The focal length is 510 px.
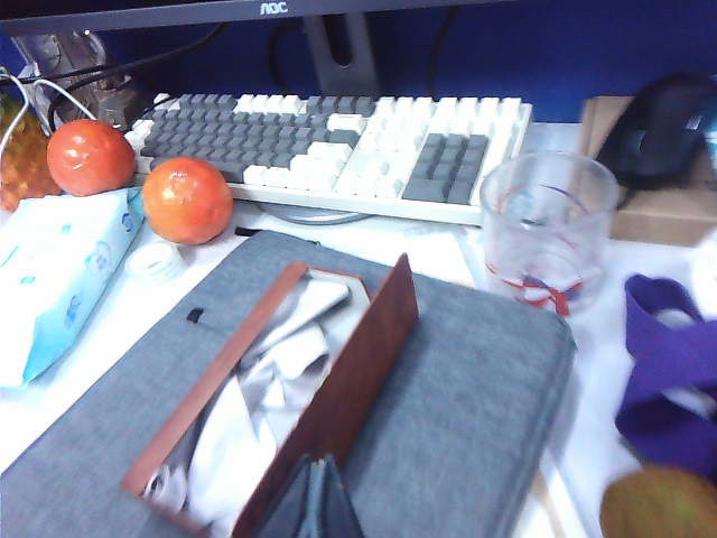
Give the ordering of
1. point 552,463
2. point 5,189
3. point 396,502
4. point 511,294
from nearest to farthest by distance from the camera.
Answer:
point 396,502 → point 552,463 → point 511,294 → point 5,189

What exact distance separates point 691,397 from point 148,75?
66.4 cm

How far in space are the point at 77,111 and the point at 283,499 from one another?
0.619 m

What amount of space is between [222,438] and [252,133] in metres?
0.339

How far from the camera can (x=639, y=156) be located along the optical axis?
0.361 meters

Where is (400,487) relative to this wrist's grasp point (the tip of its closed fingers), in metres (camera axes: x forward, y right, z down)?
(0.154, 0.026, 0.070)

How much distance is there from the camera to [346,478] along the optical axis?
0.258 metres

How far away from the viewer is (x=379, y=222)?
1.488 feet

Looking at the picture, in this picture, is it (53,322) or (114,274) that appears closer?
(53,322)

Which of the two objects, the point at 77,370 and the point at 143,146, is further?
the point at 143,146

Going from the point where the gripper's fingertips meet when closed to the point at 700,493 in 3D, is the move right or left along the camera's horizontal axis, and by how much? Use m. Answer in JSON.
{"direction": "right", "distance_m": 0.148}

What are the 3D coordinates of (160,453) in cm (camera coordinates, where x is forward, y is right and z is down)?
(25.9, -10.3, 9.4)

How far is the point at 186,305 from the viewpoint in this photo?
0.381m

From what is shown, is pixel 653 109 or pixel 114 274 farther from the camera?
pixel 114 274

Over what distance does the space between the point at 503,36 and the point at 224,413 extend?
15.76 inches

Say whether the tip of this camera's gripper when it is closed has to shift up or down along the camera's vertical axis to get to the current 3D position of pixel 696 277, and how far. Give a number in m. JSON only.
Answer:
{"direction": "up", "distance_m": 0.032}

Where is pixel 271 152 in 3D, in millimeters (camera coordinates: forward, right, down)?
(497, -91, -111)

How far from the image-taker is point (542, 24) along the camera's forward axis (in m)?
0.447

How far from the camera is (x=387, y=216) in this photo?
456 mm

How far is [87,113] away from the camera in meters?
0.553

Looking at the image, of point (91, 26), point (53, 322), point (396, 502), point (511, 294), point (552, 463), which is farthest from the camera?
point (91, 26)

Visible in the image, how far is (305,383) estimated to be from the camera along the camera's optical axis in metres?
0.294

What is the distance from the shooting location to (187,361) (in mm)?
343

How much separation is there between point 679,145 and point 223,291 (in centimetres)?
34.0

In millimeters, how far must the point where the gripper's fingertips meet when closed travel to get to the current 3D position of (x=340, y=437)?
164

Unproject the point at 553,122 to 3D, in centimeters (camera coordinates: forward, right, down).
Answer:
(51.2, 18.9, -14.5)

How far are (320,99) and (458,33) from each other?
15.0 cm
